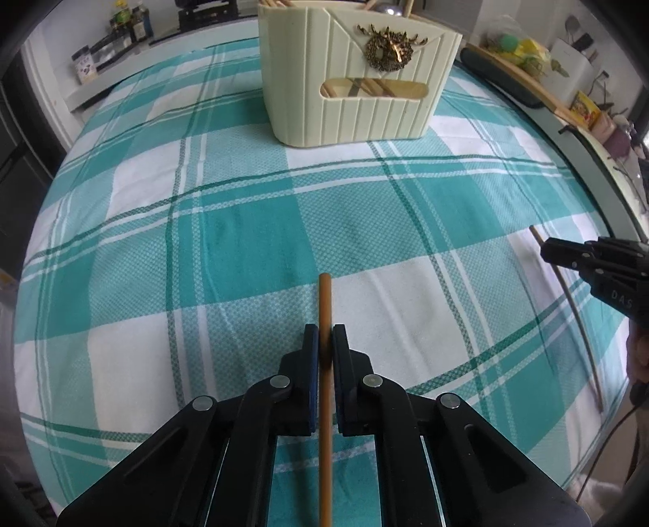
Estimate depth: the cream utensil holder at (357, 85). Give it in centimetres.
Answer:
15.0 cm from the camera.
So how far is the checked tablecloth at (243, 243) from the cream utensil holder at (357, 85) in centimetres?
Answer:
Around 14.3 cm.
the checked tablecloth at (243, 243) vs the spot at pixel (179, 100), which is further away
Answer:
Probably the spot at pixel (179, 100).
